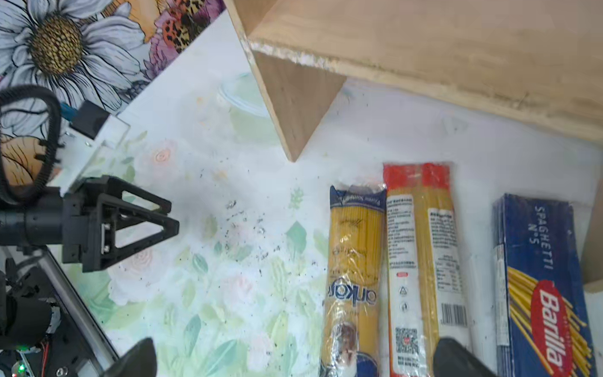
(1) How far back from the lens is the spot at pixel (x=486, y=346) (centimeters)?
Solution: Roughly 31.2 cm.
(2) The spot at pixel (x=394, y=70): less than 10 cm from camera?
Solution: no
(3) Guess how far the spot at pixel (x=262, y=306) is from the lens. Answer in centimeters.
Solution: The depth is 37.7 cm.
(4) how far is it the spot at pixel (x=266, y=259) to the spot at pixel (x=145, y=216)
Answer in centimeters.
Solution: ~17.3 cm
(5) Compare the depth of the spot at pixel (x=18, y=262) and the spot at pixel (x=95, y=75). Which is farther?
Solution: The more distant is the spot at pixel (x=95, y=75).
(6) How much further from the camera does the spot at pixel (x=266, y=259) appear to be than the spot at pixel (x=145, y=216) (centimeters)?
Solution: Around 11.6 cm, I think.
